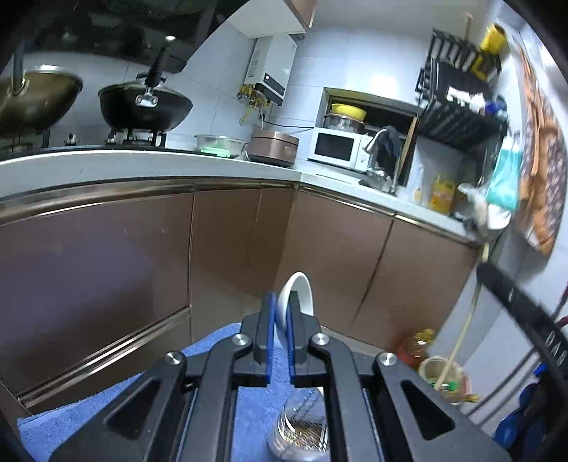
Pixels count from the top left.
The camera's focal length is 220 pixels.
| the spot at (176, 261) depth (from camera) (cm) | 45.5 |
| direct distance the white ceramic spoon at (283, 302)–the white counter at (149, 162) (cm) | 33.6 |
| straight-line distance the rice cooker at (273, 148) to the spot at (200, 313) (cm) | 99.7 |
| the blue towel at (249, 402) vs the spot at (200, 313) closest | blue towel at (249, 402) |
